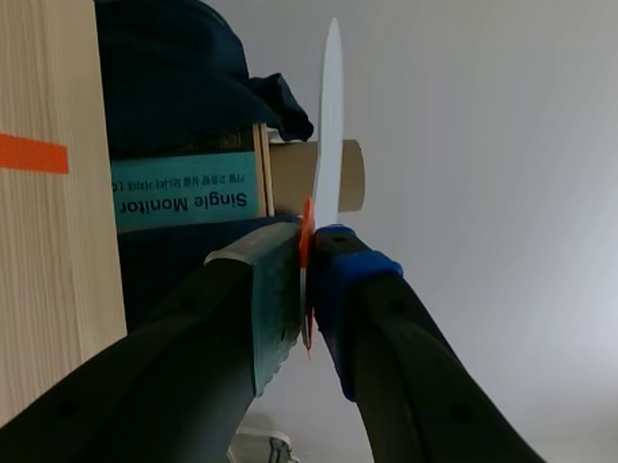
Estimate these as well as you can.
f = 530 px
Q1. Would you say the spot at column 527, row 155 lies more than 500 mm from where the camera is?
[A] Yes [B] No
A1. [A]

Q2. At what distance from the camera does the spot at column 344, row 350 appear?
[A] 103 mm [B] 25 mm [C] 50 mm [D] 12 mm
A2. [A]

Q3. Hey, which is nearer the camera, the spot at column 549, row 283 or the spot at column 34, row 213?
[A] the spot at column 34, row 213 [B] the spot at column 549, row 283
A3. [A]

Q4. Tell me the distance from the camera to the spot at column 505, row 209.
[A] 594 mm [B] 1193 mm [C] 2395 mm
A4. [B]

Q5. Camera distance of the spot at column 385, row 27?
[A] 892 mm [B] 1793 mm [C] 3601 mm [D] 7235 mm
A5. [A]

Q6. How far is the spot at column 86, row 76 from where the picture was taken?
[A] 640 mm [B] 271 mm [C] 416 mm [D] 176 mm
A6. [C]

